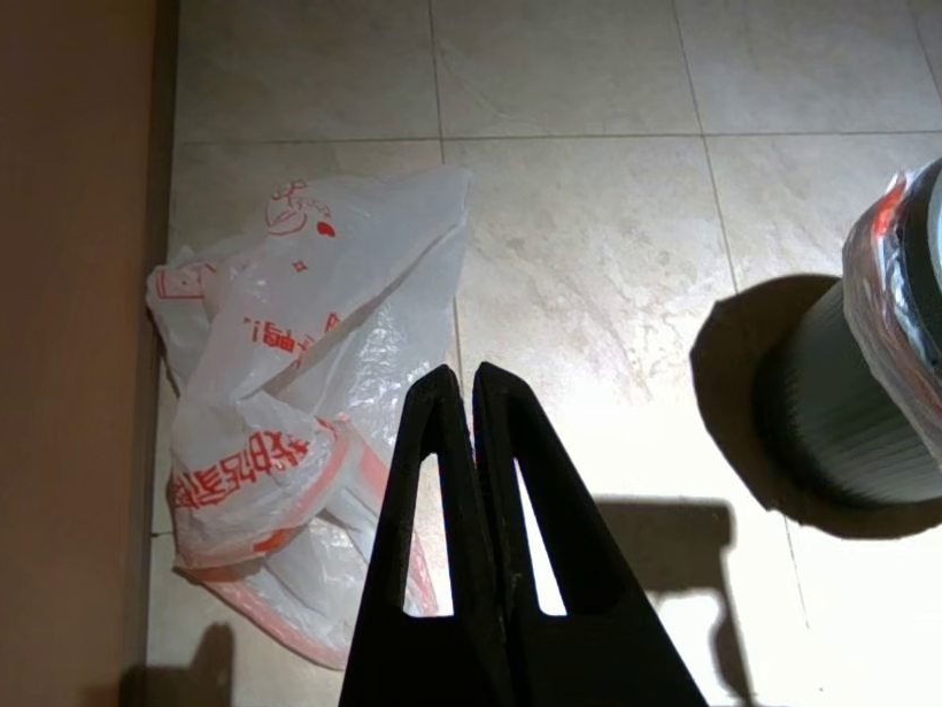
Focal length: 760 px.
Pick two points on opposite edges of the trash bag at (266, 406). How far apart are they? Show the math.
True size ≈ 39.0 cm
Opposite edges: (208, 586), (342, 178)
Apparent size = √((342 - 208)² + (586 - 178)²) = 429 px
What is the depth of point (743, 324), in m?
0.878
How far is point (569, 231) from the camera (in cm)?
91.3
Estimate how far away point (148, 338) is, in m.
0.778
